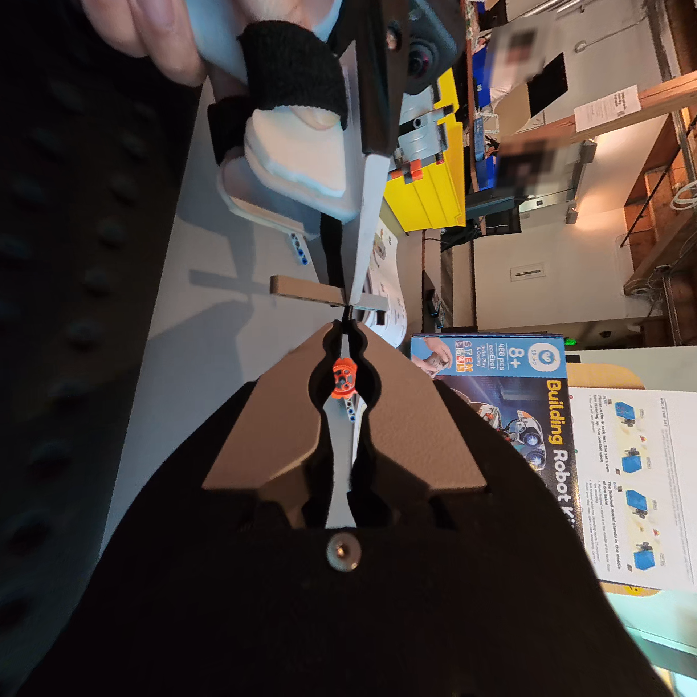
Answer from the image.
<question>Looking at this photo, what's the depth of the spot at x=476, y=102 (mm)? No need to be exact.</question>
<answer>2277 millimetres</answer>
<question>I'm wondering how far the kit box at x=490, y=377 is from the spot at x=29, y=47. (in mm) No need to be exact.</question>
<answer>485 millimetres</answer>
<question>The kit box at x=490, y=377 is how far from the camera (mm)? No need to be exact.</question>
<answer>433 millimetres</answer>
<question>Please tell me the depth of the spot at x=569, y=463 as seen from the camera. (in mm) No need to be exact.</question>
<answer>403 millimetres</answer>
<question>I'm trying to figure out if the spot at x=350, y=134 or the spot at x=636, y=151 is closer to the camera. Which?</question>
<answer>the spot at x=350, y=134</answer>
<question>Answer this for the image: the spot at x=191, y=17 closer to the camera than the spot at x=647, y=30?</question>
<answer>yes</answer>
